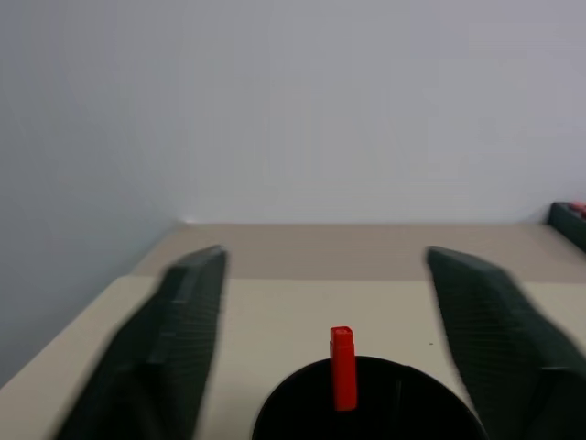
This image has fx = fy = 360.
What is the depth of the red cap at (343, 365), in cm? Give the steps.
True span ~ 3.7 cm
Edge pixels: (341, 326), (346, 410)
Span in the image = sqrt((346 - 341)**2 + (410 - 326)**2) = 84 px
Distance from the camera = focal length * true span / span in the image = 360 * 3.7 / 84 = 15.9 cm
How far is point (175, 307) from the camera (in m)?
0.066
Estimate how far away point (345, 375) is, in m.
0.149
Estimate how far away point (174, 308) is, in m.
0.066
